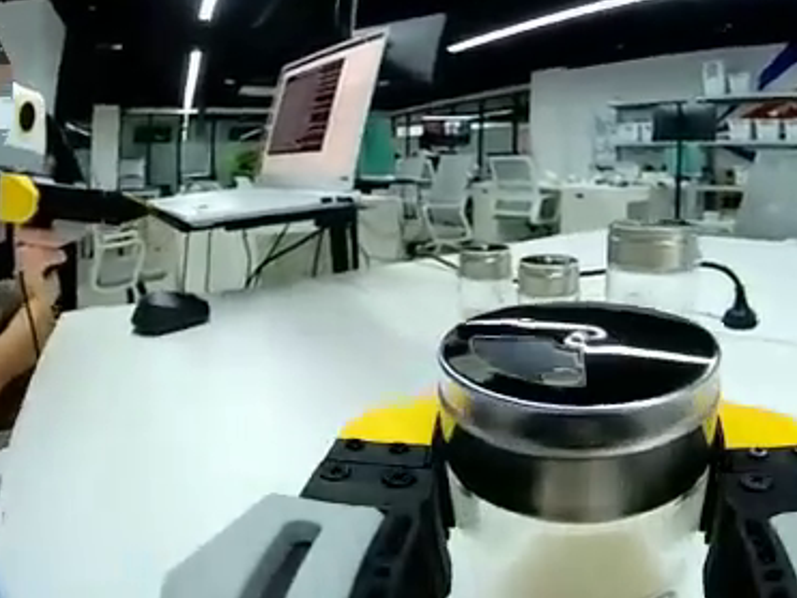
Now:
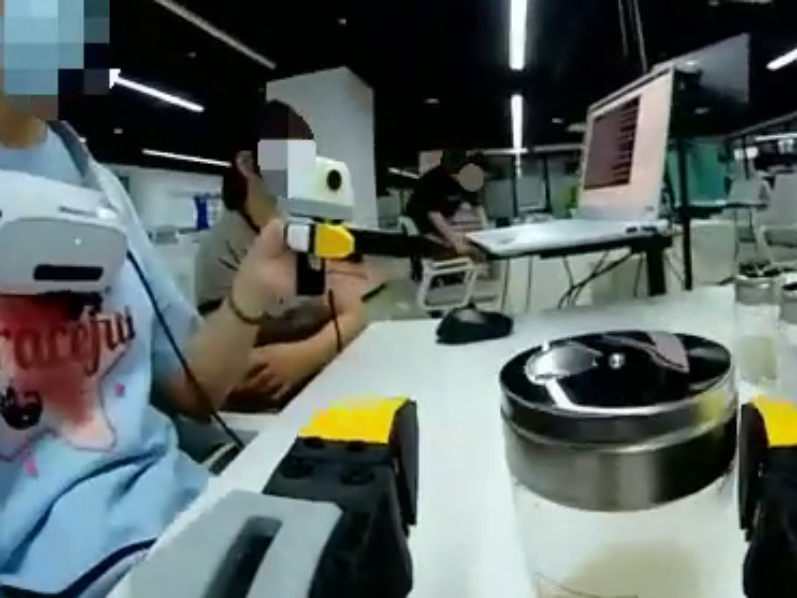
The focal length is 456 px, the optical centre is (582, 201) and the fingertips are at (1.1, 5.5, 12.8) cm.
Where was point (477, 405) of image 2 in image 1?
[195, 408]
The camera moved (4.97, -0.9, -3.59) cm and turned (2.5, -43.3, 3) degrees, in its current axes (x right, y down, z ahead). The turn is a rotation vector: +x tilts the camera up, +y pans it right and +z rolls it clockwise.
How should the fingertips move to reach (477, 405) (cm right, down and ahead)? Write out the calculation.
In image 1: (195, 408)
Lens distortion: too large to triangulate
Estimated depth: about 34.9 cm
Right of the camera: about -8.8 cm
Down from the camera: about 17.2 cm
From the fingertips = (right, down, depth) - fingertips = (-8.8, 17.2, 34.9) - (1.1, 5.5, 12.8) = (-9.9, 11.7, 22.1) cm
Would closing now pinch that exact spot? no
